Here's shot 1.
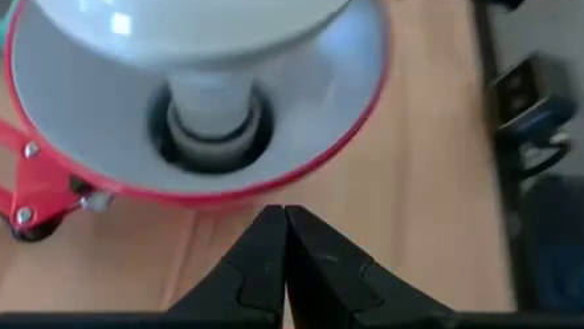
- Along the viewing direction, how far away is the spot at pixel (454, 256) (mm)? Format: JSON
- {"result_mm": 280}
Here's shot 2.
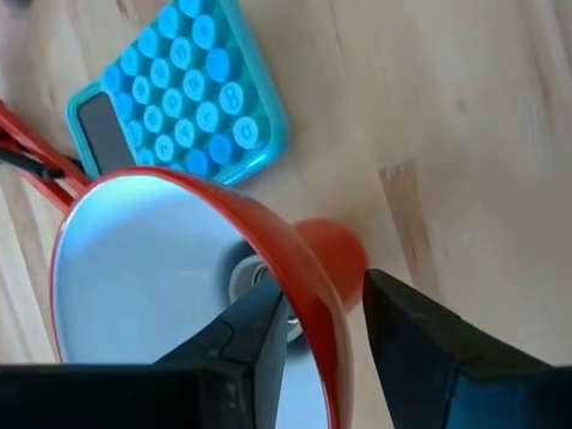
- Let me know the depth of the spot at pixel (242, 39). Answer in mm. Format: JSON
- {"result_mm": 215}
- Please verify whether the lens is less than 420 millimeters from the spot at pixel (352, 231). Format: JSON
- {"result": true}
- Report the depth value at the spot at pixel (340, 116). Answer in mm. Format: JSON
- {"result_mm": 221}
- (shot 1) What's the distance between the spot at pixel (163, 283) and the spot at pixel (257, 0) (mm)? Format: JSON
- {"result_mm": 168}
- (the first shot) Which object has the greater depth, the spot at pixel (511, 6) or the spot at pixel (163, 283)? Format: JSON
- {"result": "spot at pixel (511, 6)"}
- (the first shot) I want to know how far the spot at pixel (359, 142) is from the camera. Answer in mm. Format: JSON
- {"result_mm": 301}
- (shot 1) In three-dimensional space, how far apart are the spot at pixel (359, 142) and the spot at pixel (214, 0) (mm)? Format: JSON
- {"result_mm": 212}
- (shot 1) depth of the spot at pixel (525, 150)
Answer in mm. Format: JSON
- {"result_mm": 316}
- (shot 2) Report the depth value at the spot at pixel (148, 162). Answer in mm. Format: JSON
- {"result_mm": 243}
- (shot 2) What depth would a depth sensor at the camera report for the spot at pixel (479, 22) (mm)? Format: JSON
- {"result_mm": 189}
